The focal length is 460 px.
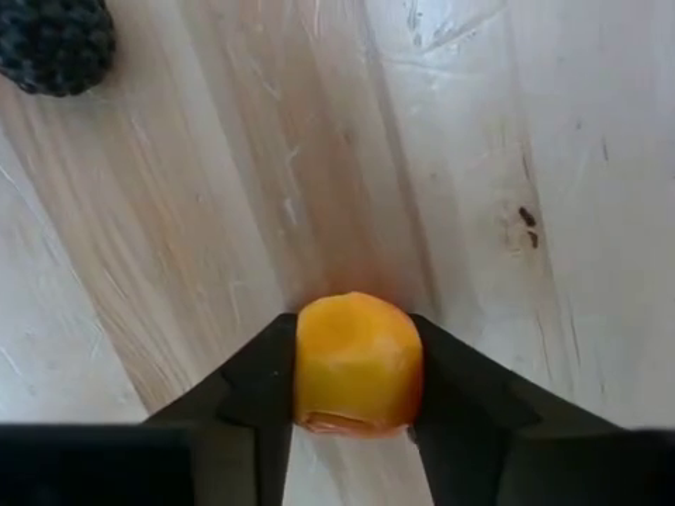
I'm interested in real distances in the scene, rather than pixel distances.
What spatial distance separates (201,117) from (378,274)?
0.166 feet

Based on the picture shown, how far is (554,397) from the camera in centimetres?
6.8

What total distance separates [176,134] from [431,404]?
0.072m

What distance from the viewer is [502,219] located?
102 millimetres

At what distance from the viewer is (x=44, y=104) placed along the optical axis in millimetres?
86

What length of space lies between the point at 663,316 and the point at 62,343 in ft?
0.468

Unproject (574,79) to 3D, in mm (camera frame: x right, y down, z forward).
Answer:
(47, -35, 94)

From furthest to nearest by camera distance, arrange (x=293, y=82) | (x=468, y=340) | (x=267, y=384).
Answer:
(x=468, y=340)
(x=293, y=82)
(x=267, y=384)

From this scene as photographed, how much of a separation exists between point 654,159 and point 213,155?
0.306ft

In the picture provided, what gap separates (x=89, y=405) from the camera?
10.8 cm

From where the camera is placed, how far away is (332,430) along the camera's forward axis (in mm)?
86

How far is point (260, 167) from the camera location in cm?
9.4

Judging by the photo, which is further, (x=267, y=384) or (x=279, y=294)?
(x=279, y=294)

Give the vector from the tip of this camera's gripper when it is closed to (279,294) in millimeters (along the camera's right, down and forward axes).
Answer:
(-16, -9, -7)

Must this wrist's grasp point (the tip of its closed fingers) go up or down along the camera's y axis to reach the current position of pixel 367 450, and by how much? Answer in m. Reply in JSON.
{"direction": "down", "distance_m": 0.033}

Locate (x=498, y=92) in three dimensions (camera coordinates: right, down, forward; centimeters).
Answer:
(3.2, -3.2, 9.4)

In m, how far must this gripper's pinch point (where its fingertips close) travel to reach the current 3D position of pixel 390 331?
0.025

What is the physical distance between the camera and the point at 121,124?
89 millimetres

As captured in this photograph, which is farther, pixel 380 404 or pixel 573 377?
pixel 573 377

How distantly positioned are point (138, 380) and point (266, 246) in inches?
1.83

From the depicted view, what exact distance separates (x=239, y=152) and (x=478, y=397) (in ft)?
0.208

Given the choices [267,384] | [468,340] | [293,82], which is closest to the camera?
[267,384]

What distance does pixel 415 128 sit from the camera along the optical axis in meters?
0.094

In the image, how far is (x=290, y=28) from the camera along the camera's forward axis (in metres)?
0.086

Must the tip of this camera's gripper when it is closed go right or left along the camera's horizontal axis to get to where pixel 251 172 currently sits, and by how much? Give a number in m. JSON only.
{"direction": "left", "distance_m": 0.021}

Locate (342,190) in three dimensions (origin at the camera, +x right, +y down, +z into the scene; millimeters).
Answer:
(1, -13, 97)

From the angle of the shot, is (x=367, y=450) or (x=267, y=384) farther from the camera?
(x=367, y=450)
